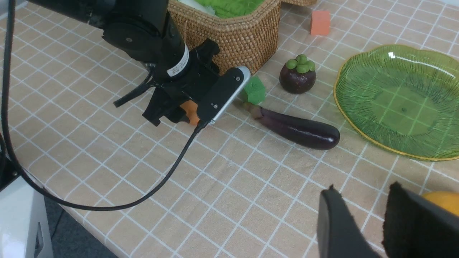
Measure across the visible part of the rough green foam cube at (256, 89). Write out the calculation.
Physical span ≈ 3.5 cm
Opposite edges: (246, 94), (264, 86)
Span in the image = √((264 − 246)² + (94 − 86)²) = 20 px
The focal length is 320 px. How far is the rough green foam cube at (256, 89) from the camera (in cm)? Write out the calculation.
Distance from the camera = focal length × physical span / span in the image = 320 × 3.5 / 20 = 56.0 cm
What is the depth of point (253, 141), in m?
0.541
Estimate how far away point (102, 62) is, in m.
0.677
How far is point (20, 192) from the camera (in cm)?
49.5
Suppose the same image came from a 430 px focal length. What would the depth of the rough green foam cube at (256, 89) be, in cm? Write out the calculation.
Distance from the camera = focal length × physical span / span in the image = 430 × 3.5 / 20 = 75.2 cm
